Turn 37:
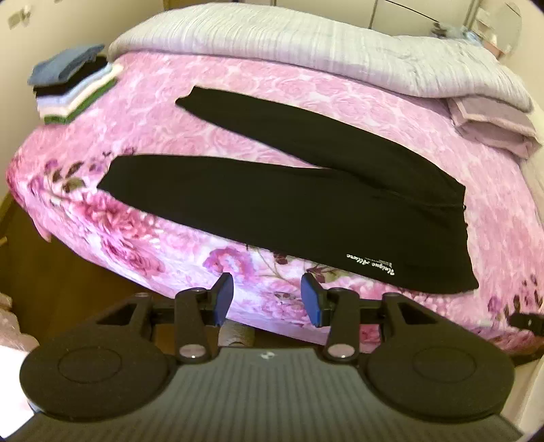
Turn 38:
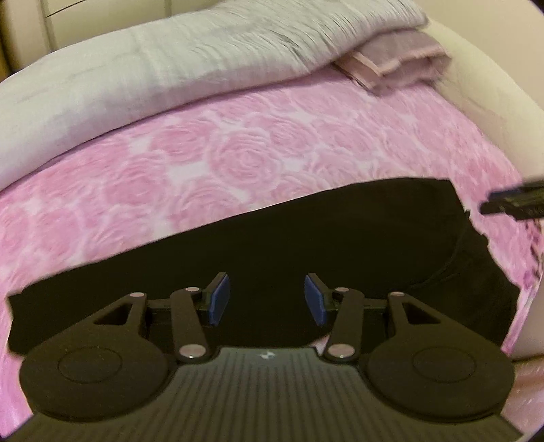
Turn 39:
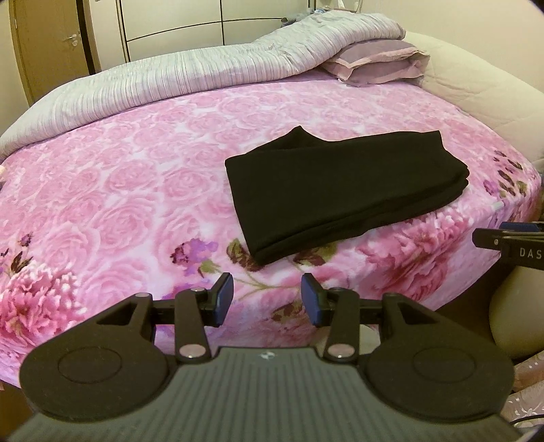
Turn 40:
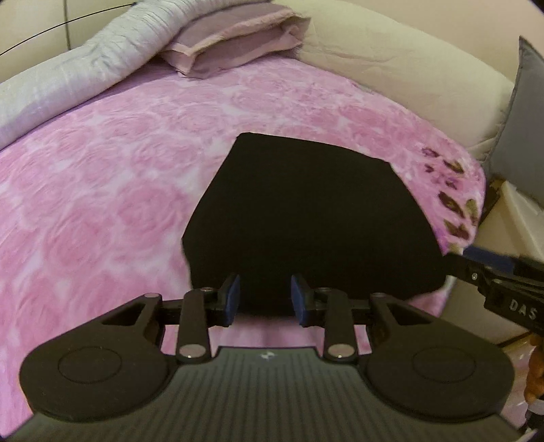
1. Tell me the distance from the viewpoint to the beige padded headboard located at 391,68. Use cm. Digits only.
59
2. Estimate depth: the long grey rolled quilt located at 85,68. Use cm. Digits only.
45
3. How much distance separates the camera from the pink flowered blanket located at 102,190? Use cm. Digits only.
33
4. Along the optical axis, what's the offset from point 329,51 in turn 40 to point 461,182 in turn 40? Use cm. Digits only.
-29
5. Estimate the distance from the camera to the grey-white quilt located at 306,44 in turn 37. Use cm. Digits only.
79
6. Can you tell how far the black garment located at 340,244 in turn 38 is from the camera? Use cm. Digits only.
37
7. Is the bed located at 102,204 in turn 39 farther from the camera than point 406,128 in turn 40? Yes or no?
no
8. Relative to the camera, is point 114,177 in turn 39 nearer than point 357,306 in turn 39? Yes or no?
no
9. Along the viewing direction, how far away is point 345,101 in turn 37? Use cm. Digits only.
76
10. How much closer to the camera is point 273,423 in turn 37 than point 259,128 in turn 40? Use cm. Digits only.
42
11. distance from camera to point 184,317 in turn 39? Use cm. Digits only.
8
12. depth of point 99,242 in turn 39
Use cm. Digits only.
34
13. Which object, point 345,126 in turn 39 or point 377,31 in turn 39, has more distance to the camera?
point 377,31 in turn 39
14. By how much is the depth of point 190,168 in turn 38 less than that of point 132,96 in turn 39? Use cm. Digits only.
31
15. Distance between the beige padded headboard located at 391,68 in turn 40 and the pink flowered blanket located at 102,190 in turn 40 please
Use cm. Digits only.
77
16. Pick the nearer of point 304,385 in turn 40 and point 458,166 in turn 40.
point 304,385 in turn 40
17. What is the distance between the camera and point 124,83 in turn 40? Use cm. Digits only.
58
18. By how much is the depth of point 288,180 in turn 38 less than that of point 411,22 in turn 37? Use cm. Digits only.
98
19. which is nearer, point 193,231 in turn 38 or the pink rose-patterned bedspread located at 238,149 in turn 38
point 193,231 in turn 38
